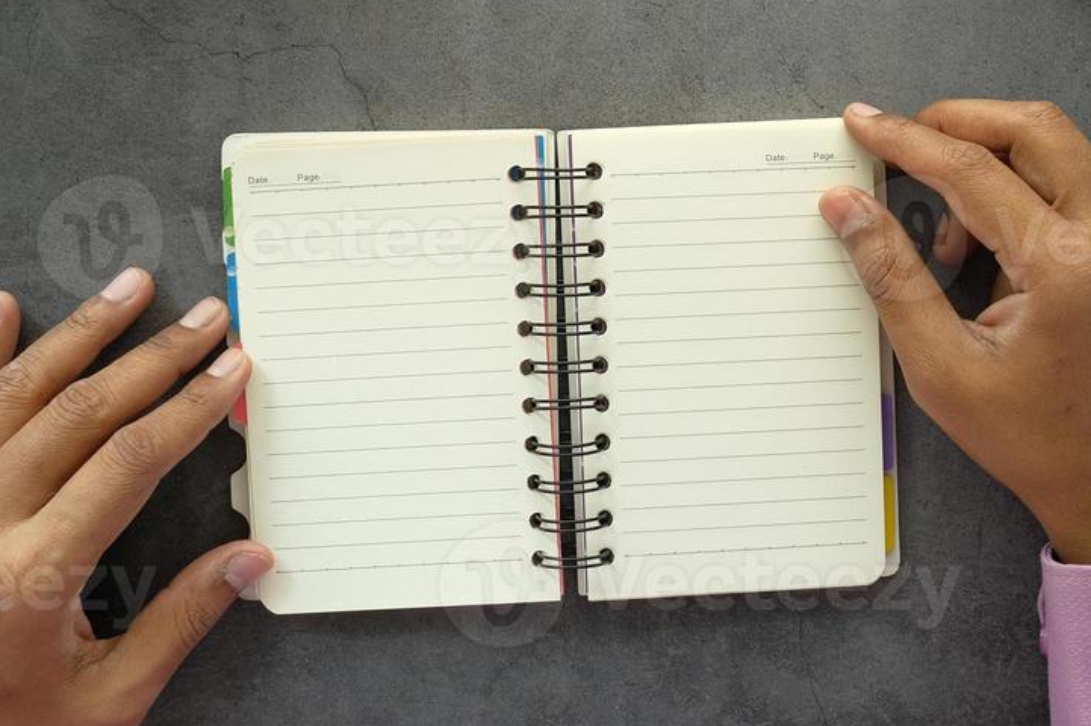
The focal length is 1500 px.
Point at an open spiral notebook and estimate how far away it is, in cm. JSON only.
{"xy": [556, 368], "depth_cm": 51.4}
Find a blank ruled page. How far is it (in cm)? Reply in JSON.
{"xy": [733, 365], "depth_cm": 51.4}
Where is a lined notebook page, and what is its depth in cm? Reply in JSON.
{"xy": [388, 368], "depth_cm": 51.1}
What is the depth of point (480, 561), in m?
0.51
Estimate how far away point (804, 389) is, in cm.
51.4
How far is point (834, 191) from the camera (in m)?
0.51
